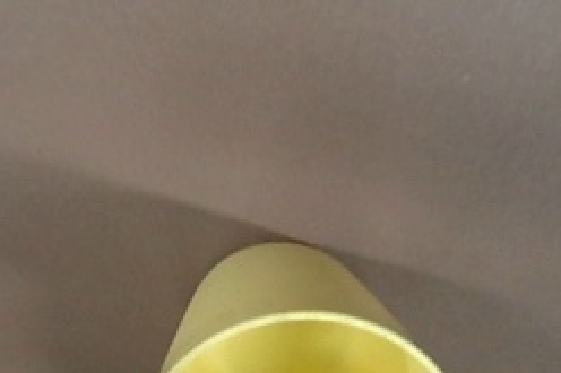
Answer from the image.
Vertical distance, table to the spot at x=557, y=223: 0.0 inches
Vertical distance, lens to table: 10.0 inches
